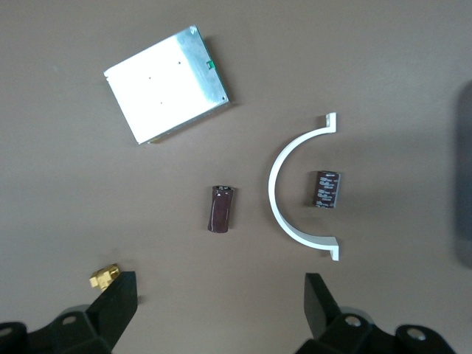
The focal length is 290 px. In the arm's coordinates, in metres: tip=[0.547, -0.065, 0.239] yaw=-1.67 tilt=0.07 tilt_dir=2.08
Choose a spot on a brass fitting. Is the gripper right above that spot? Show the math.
Brass fitting: pixel (102, 277)
Going straight down, the gripper lands at: (241, 200)
Gap right in the picture: about -0.209 m
Gap up in the picture: about -0.112 m
Picture right, in the arm's axes = (cos(yaw), sin(yaw)) = (cos(-1.67), sin(-1.67)) = (-0.099, -0.995)
Picture up, in the arm's axes = (-sin(yaw), cos(yaw)) = (0.995, -0.099)
Move = gap right * picture right + gap up * picture up = -0.209 * (-0.099, -0.995) + (-0.112) * (0.995, -0.099) = (-0.091, 0.219) m
Target = tip + move = (0.547, -0.065) + (-0.091, 0.219) = (0.456, 0.154) m
Distance to move = sqrt((-0.091)^2 + 0.219^2) = 0.237 m
Lined up (within 0.02 m)? 0.237 >= 0.02, so no
